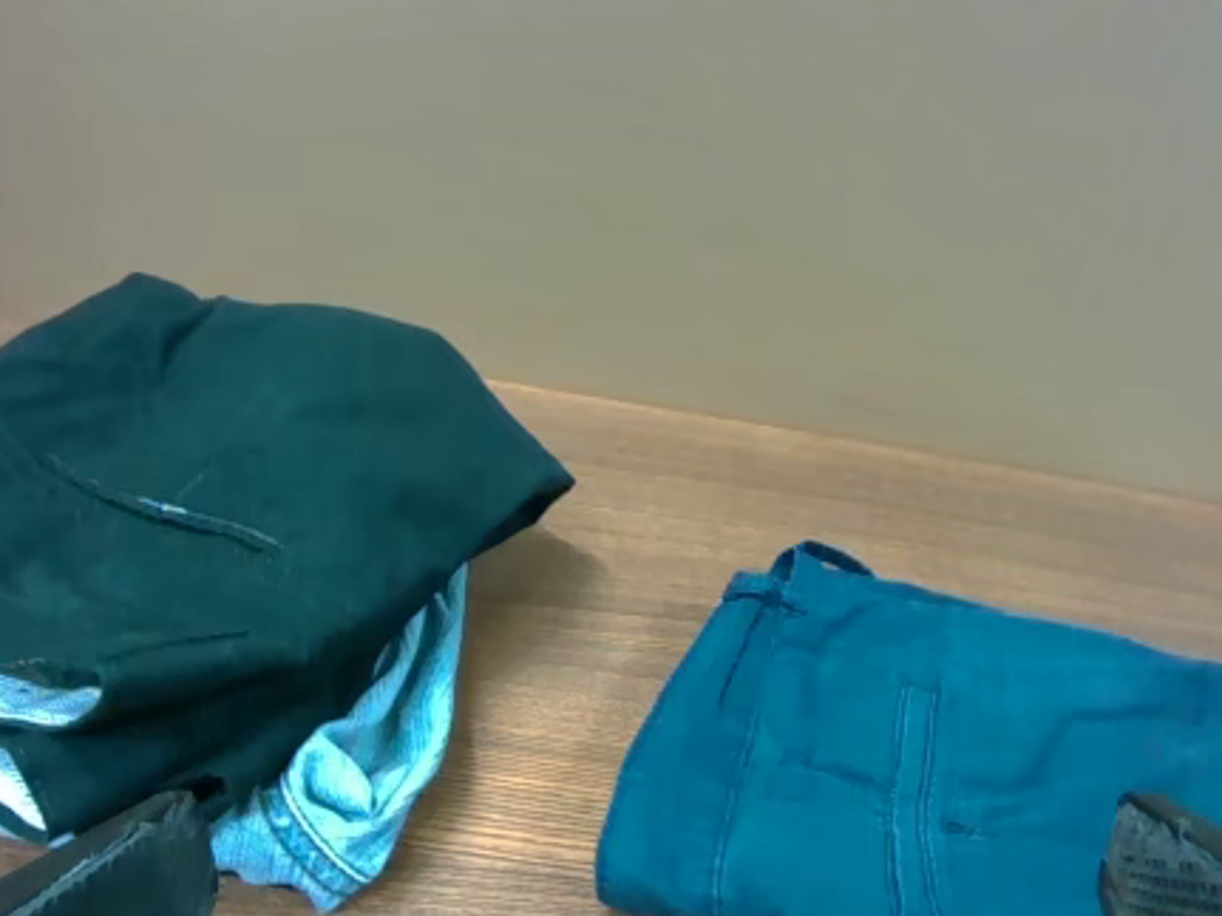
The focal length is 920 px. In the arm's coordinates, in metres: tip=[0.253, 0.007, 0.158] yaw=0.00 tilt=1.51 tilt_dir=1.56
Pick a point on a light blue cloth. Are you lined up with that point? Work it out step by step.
Light blue cloth: at (307, 838)
Going straight down, the gripper lands: below the picture
Gap right in the picture ≈ -0.073 m
Gap up in the picture ≈ 0.109 m
Picture right, in the arm's axes = (cos(yaw), sin(yaw)) = (cos(0.00), sin(0.00)) = (1.000, 0.000)
Picture up, in the arm's axes = (-sin(yaw), cos(yaw)) = (0.000, 1.000)
Move = gap right × picture right + gap up × picture up = -0.073 × (1.000, 0.000) + 0.109 × (0.000, 1.000) = (-0.073, 0.109) m
Goal = tip + move = (0.253, 0.007) + (-0.073, 0.109) = (0.180, 0.116) m
Length of the move = √((-0.073)² + 0.109²) = 0.131 m
Lined up (within 0.02 m)? 0.131 ≥ 0.02, so no
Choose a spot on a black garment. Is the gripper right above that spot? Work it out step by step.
Black garment: at (168, 509)
Going straight down, the gripper lands: below the picture
Gap right in the picture ≈ -0.158 m
Gap up in the picture ≈ 0.217 m
Picture right, in the arm's axes = (cos(yaw), sin(yaw)) = (cos(0.00), sin(0.00)) = (1.000, 0.000)
Picture up, in the arm's axes = (-sin(yaw), cos(yaw)) = (0.000, 1.000)
Move = gap right × picture right + gap up × picture up = -0.158 × (1.000, 0.000) + 0.217 × (0.000, 1.000) = (-0.158, 0.217) m
Goal = tip + move = (0.253, 0.007) + (-0.158, 0.217) = (0.095, 0.224) m
Length of the move = √((-0.158)² + 0.217²) = 0.268 m
Lined up (within 0.02 m)? 0.268 ≥ 0.02, so no
